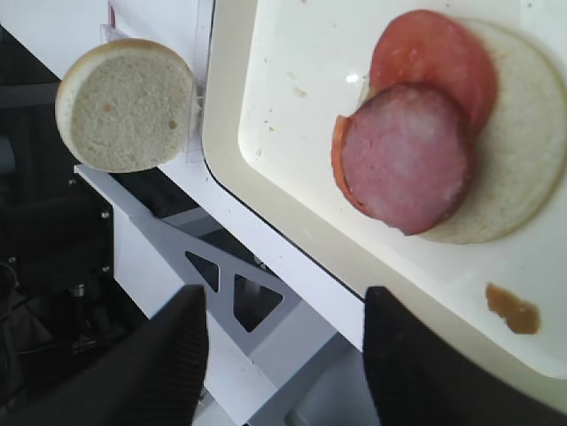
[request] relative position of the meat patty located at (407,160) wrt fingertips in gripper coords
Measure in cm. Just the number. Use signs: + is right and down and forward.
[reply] [4.7, -2.7, 6.2]
